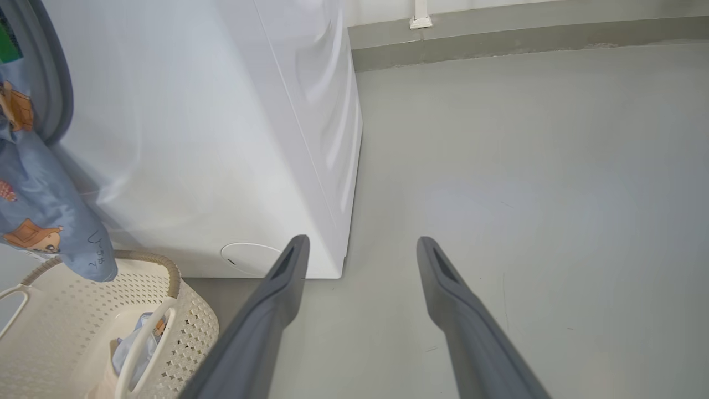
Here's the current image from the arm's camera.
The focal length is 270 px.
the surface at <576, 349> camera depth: 30.4 centimeters
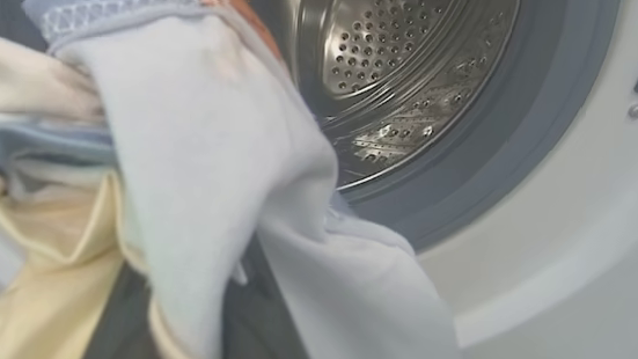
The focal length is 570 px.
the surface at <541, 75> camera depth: 33.5 centimeters
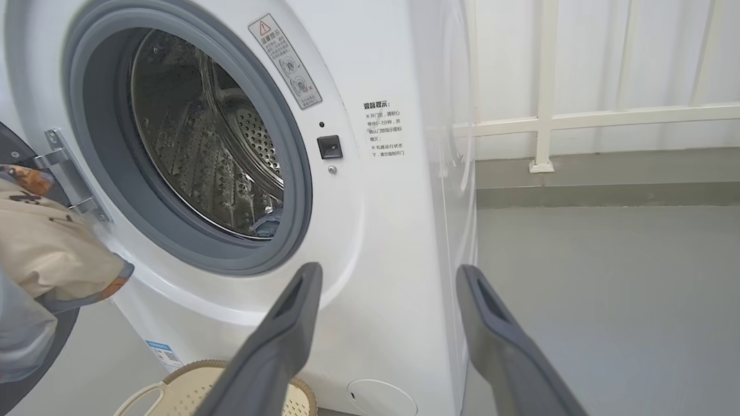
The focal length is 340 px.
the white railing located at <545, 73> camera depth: 90.3 centimeters
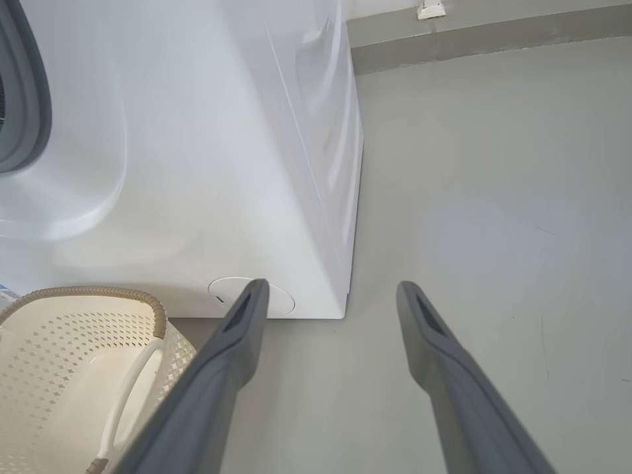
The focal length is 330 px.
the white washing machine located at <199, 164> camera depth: 22.9 centimeters
